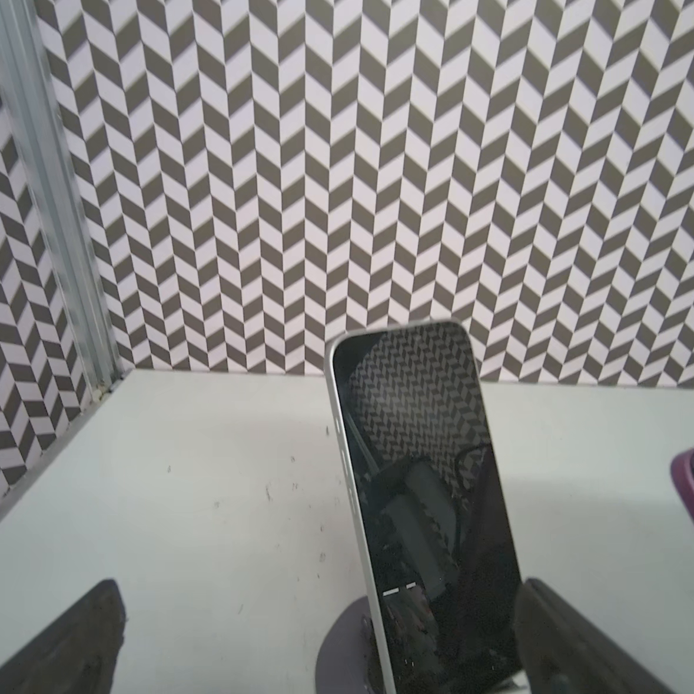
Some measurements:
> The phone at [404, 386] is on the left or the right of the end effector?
right
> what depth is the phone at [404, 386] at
0.171 meters
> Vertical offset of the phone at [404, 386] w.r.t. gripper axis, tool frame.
up by 0.006 meters
